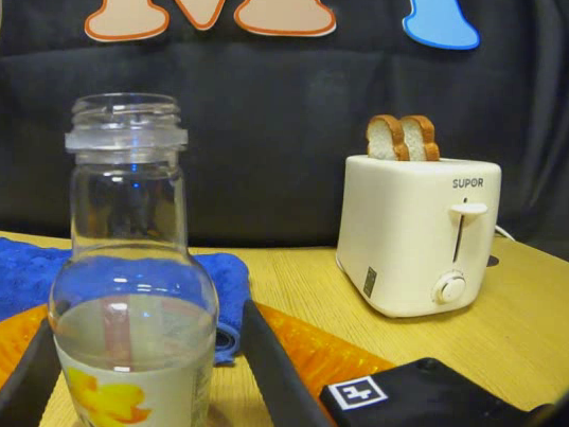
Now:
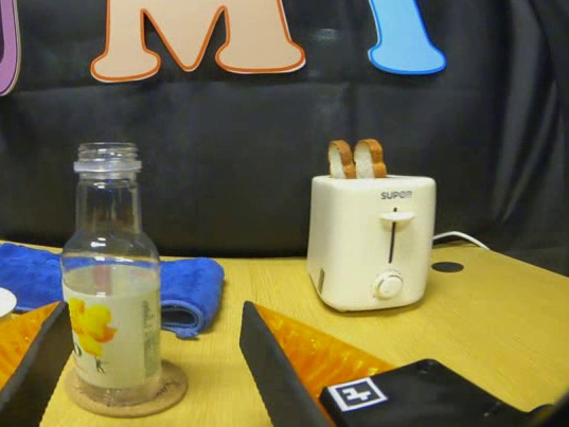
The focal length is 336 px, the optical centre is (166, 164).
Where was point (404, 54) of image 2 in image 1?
[438, 27]
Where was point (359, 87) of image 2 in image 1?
[393, 58]
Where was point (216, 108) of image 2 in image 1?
[233, 75]
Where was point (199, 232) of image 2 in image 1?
[207, 218]
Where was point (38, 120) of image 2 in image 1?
[22, 89]
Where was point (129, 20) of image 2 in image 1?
out of view
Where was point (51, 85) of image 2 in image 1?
[37, 48]
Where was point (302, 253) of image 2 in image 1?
[329, 244]
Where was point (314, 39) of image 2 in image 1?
[343, 4]
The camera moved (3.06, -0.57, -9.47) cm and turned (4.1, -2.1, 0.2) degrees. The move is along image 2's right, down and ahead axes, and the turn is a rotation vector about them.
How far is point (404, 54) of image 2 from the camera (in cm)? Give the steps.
Match in image 1: (438, 27)
Lens distortion: too large to triangulate
Estimated depth ≈ 47.7 cm
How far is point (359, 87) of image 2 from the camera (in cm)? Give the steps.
Match in image 1: (393, 58)
Lens distortion: too large to triangulate
Estimated depth ≈ 50.9 cm
